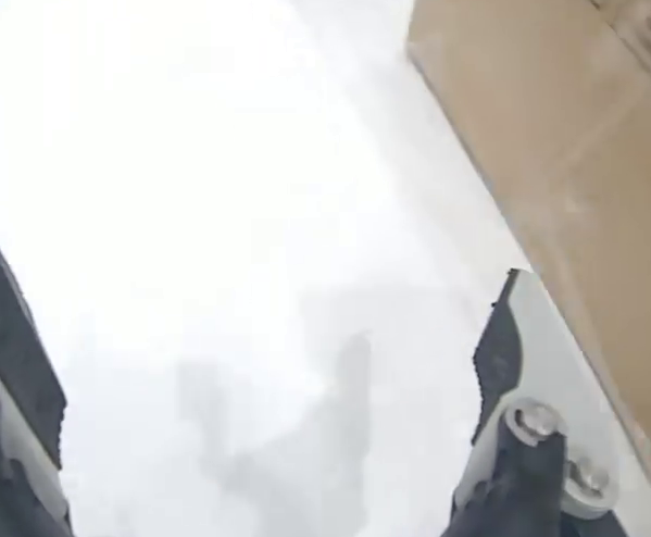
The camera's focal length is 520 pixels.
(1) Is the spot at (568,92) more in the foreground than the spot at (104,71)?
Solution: yes
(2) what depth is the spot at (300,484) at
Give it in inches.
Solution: 8.2
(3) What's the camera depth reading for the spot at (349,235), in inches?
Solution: 9.8
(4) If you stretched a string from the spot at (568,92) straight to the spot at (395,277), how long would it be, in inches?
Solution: 3.9
